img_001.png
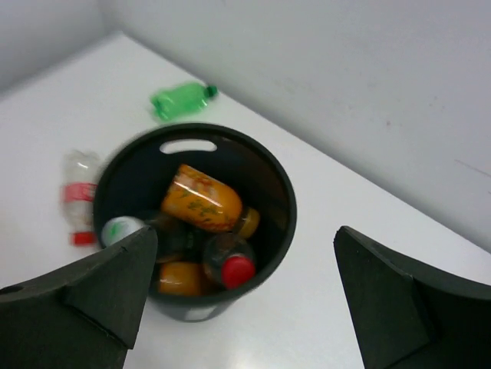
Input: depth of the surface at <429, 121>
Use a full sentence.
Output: Seen from the camera, the surface at <429, 121> lies at a depth of 51 centimetres.
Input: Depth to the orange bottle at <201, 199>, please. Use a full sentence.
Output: From the viewpoint of this photo, the orange bottle at <201, 199> is 36 centimetres away.
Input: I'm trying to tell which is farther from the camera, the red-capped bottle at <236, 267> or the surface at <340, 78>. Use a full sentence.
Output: Between the red-capped bottle at <236, 267> and the surface at <340, 78>, the object deeper in the scene is the surface at <340, 78>.
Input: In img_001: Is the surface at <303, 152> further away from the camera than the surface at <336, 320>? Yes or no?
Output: yes
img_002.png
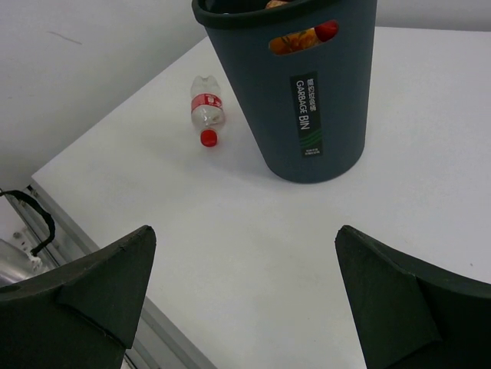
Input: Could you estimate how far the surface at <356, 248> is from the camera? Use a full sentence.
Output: Seen from the camera, the surface at <356, 248> lies at a depth of 12 centimetres.
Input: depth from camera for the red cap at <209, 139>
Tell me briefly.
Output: The red cap at <209, 139> sits 51 centimetres from the camera.
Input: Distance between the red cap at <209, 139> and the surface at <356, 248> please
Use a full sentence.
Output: The segment joining the red cap at <209, 139> and the surface at <356, 248> has a length of 42 centimetres.
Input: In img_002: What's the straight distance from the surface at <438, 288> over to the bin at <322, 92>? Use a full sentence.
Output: The Euclidean distance from the surface at <438, 288> to the bin at <322, 92> measures 26 centimetres.
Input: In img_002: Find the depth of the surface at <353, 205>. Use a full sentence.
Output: From the lens, the surface at <353, 205> is about 38 centimetres away.
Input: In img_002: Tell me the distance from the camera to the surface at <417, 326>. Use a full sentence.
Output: Measured from the camera, the surface at <417, 326> is 8 centimetres away.
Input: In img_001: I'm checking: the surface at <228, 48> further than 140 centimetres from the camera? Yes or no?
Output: no
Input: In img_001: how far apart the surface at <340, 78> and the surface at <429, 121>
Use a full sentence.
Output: The distance separating the surface at <340, 78> and the surface at <429, 121> is roughly 17 centimetres.
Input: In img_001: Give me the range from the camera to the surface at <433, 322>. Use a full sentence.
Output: The surface at <433, 322> lies at roughly 7 centimetres from the camera.
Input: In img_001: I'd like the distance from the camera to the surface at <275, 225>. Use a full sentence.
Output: The range from the camera to the surface at <275, 225> is 34 centimetres.
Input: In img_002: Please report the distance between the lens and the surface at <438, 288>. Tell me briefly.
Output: The depth of the surface at <438, 288> is 7 centimetres.
